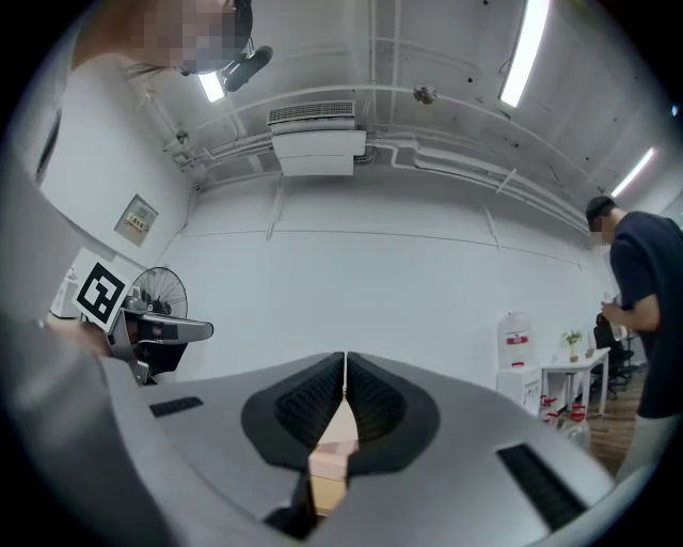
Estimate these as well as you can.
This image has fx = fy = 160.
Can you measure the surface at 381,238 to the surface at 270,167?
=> approx. 197.7 cm
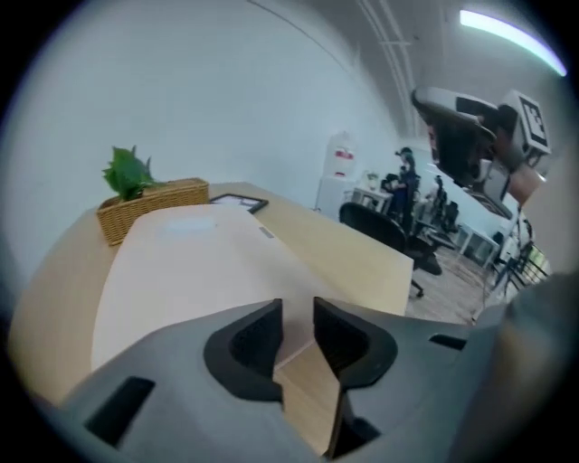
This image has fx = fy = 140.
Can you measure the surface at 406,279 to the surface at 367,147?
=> approx. 243.2 cm
